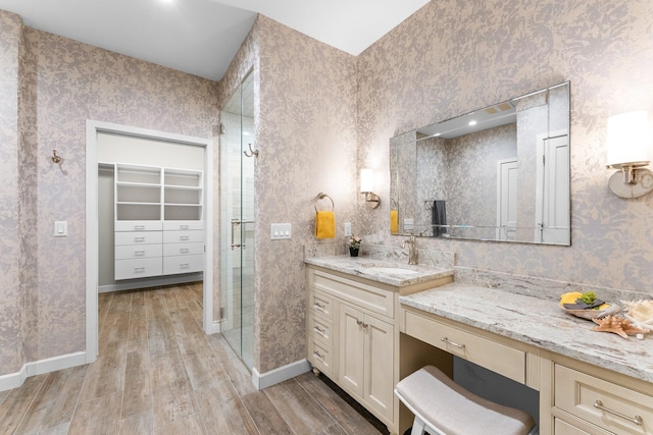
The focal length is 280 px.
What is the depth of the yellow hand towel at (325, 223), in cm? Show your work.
Edges: (325, 211), (325, 238)
Real size ~ 22.7 cm
Apparent size = 238 - 211 = 27 px
Distance from the camera = focal length * real size / apparent size = 280 * 22.7 / 27 = 235.4 cm
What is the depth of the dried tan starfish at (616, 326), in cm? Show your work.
Edges: (592, 319), (647, 332)
Real size ~ 20.2 cm
Apparent size = sqrt((647 - 592)**2 + (332 - 319)**2) = 57 px
Distance from the camera = focal length * real size / apparent size = 280 * 20.2 / 57 = 99.2 cm
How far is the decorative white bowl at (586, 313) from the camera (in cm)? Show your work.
Edges: (560, 308), (620, 308)
Real size ~ 23.4 cm
Apparent size = 620 - 560 = 60 px
Distance from the camera = focal length * real size / apparent size = 280 * 23.4 / 60 = 109.2 cm
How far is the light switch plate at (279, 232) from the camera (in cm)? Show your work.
Edges: (270, 231), (291, 231)
Real size ~ 16.6 cm
Apparent size = 291 - 270 = 21 px
Distance from the camera = focal length * real size / apparent size = 280 * 16.6 / 21 = 221.3 cm
